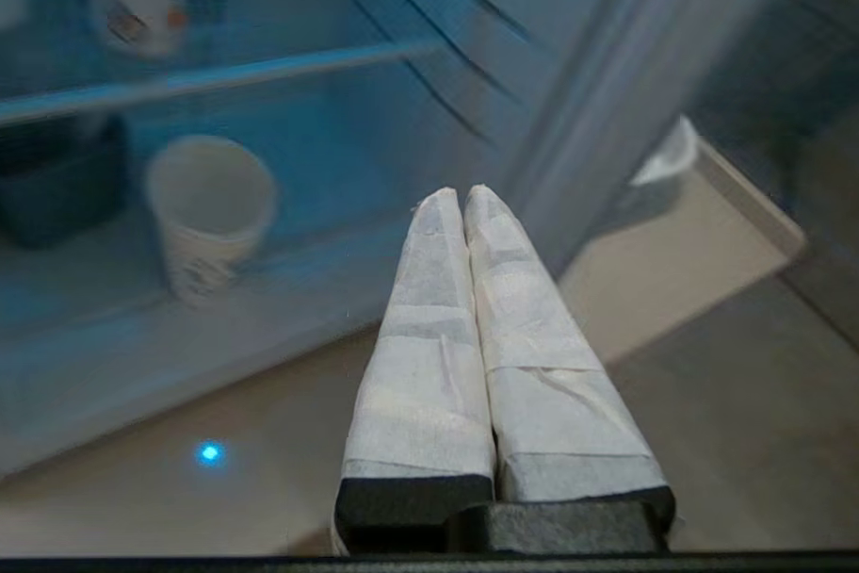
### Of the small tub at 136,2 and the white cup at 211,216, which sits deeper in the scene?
the white cup

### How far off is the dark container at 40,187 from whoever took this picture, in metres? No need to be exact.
0.37 metres

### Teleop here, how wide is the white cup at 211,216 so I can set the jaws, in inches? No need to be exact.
3 inches

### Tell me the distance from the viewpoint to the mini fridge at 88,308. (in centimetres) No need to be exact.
39 centimetres

